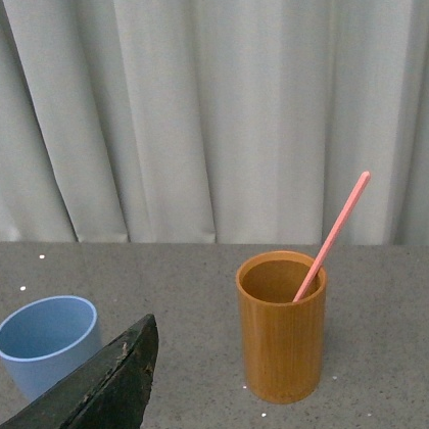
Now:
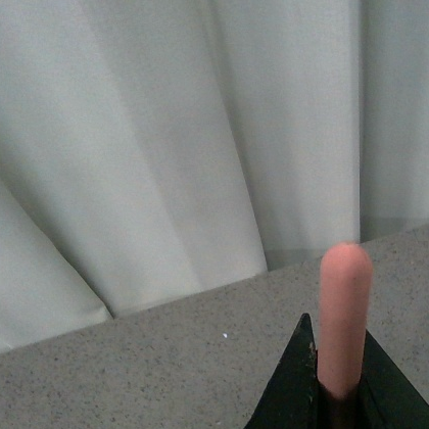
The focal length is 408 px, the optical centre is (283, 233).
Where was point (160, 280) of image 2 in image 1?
[254, 226]
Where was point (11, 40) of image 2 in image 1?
[241, 66]
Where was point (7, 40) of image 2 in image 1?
[239, 66]
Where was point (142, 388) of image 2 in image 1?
[226, 273]
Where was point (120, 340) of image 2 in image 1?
[219, 251]
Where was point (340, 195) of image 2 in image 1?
[379, 201]
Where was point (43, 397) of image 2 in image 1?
[167, 264]
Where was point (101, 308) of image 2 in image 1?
[212, 234]
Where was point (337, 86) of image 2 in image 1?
[389, 128]
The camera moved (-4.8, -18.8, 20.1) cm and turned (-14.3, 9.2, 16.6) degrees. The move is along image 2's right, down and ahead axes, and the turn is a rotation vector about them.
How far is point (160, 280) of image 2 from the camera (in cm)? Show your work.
In image 1: (254, 226)
Lens distortion: small
Without the rotation = (254, 226) rotated by (14.3, -9.2, -16.6) degrees = (169, 140)
Parallax in y = 140 − 280 = -140 px
Pixels from centre = 140 − 233 = -93 px
Depth = (focal length × move down − pixels from centre × move ahead) ÷ parallax = (408 × (-18.8) − (-93) × 20.1) ÷ (-140) = (-7670.4 − (-1869.3)) ÷ (-140) = -5801.1 ÷ (-140) = 41.4 cm
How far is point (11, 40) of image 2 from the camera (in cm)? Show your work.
In image 1: (241, 66)
Lens distortion: small
Without the rotation = (241, 66) rotated by (14.3, -9.2, -16.6) degrees = (90, -45)
Parallax in y = -45 − 40 = -85 px
Pixels from centre = -45 − 233 = -278 px
Depth = (focal length × move down − pixels from centre × move ahead) ÷ parallax = (408 × (-18.8) − (-278) × 20.1) ÷ (-85) = (-7670.4 − (-5587.8)) ÷ (-85) = -2082.6 ÷ (-85) = 24.5 cm
